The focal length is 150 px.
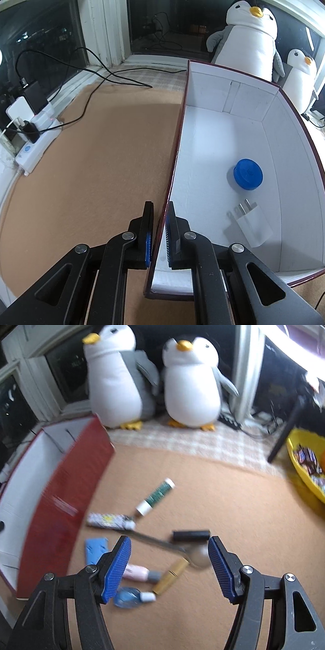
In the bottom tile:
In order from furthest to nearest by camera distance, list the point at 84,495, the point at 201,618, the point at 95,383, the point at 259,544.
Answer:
the point at 95,383
the point at 84,495
the point at 259,544
the point at 201,618

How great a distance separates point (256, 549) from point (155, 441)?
28.1cm

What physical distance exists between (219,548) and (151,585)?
0.465 ft

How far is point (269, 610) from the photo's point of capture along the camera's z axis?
13.0 centimetres

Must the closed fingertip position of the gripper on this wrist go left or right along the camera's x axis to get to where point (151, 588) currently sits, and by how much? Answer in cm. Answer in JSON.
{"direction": "left", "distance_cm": 2.2}

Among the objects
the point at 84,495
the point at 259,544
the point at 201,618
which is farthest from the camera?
the point at 84,495

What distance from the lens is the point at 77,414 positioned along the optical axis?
0.472m

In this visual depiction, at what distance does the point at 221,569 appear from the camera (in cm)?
7.6

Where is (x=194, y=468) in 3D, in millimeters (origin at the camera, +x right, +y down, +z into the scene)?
(58, -34, 271)

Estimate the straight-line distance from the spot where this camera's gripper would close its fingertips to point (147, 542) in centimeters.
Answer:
9.8

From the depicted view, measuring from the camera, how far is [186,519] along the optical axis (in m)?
0.225

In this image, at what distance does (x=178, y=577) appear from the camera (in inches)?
7.18

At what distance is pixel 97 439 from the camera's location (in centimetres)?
25.1

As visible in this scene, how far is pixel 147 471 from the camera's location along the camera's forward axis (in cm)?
28.0

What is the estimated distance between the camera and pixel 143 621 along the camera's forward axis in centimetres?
15.2

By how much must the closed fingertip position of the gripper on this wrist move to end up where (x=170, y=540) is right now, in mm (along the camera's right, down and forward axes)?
(5, 29, 86)

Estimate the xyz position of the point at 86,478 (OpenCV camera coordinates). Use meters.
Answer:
(-0.129, -0.017, 0.242)

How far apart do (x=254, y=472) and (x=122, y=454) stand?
26.7cm

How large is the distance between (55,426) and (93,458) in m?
0.147

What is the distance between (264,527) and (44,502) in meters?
0.320

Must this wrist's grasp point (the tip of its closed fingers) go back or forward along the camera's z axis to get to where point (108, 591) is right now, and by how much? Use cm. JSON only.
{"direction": "back", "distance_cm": 6.8}

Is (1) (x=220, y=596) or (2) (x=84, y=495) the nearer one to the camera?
(1) (x=220, y=596)

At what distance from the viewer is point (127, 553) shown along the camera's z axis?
0.102 meters

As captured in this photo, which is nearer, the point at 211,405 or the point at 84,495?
the point at 84,495

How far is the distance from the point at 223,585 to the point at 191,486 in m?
0.195

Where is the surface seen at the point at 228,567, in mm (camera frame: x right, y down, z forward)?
(36, 43, 70)

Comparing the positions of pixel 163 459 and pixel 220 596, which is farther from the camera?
pixel 163 459
